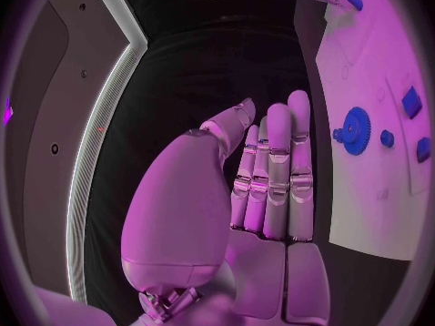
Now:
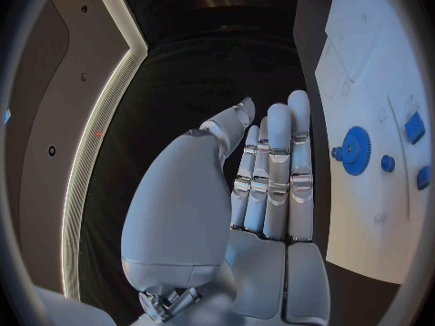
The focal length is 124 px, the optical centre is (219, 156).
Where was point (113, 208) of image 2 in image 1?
[117, 202]
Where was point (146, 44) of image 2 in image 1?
[145, 38]
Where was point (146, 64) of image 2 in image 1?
[146, 57]
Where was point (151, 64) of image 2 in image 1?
[151, 57]
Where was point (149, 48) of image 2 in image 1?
[149, 42]
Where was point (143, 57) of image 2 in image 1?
[143, 51]
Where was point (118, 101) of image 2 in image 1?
[120, 96]
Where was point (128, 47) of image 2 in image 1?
[128, 42]
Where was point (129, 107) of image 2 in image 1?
[131, 101]
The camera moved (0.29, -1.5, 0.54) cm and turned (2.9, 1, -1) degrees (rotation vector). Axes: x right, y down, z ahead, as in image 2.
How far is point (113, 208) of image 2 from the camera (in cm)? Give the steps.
Match in image 1: (117, 202)
Lens distortion: too large to triangulate
Depth by eye ≈ 75.0 cm
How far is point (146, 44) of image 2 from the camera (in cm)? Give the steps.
Match in image 1: (145, 38)
Lens distortion: too large to triangulate
Depth by eye ≈ 138.3 cm
